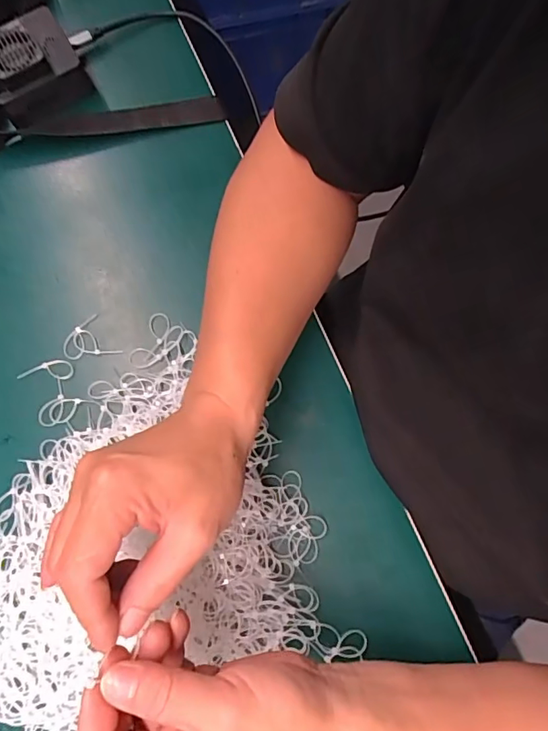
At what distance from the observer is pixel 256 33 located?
3.028 ft

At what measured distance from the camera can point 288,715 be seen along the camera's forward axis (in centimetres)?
23.2

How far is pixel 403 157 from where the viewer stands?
10.84 inches

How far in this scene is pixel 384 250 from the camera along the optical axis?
0.301 m

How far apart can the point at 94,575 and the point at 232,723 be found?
0.295ft

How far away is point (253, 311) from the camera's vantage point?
309 mm

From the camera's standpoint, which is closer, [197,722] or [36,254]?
[197,722]

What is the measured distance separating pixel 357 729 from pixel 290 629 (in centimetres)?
9.9

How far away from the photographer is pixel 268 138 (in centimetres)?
34.1

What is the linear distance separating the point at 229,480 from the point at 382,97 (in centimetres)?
21.4

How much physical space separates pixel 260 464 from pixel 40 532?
0.513 feet

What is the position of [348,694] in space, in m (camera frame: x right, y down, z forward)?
(0.038, 0.168, 0.258)

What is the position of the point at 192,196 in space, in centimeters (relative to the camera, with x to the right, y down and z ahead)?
(-6.7, -13.9, 41.5)

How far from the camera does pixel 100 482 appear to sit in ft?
0.773

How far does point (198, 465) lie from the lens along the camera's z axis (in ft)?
0.846

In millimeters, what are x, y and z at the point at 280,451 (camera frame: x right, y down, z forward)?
(5, 63, 367)

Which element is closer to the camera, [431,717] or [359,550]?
[431,717]

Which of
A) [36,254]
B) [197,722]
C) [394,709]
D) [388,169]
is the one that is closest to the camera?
[197,722]

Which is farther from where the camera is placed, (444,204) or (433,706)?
(433,706)

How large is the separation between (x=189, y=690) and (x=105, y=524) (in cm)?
8.6

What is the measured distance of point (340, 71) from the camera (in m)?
0.286

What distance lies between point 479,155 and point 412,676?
0.271m

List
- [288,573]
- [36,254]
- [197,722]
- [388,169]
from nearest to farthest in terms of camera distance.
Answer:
[197,722], [388,169], [288,573], [36,254]
